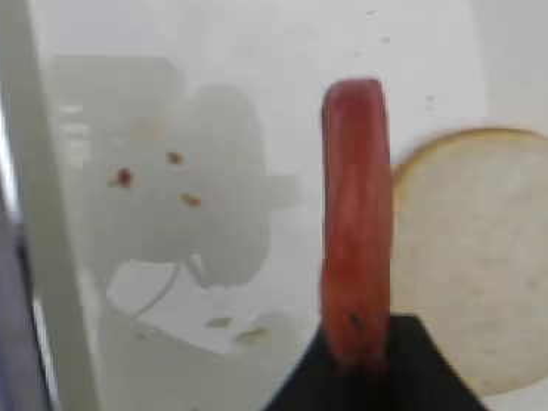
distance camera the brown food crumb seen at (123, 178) 21.5 centimeters.
